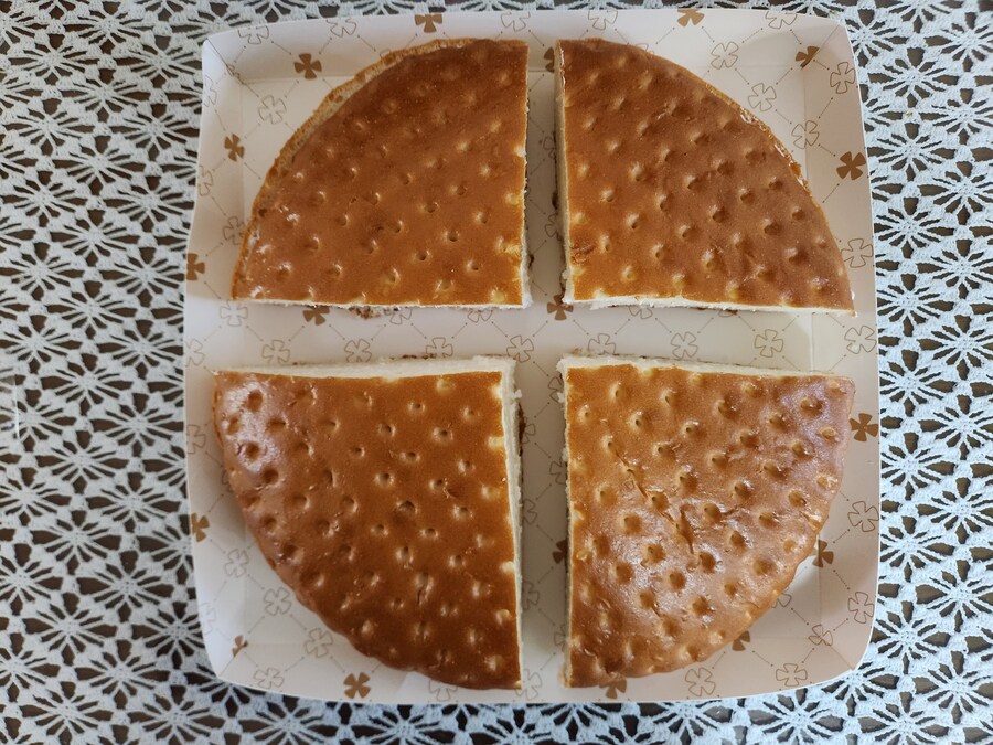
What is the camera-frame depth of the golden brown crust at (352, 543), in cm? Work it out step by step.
Edge pixels: (448, 370), (450, 685)
True size across the line of sight ≈ 14.6 cm
Apparent size = √((450 − 448)² + (685 − 370)²) = 315 px
Focal length ≈ 660 px
Depth = focal length × true size / apparent size = 660 × 14.6 / 315 = 30.6 cm
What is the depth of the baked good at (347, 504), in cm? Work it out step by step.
Edge pixels: (459, 360), (459, 688)
True size across the line of sight ≈ 15.2 cm
Apparent size = 688 − 360 = 328 px
Depth = focal length × true size / apparent size = 660 × 15.2 / 328 = 30.6 cm
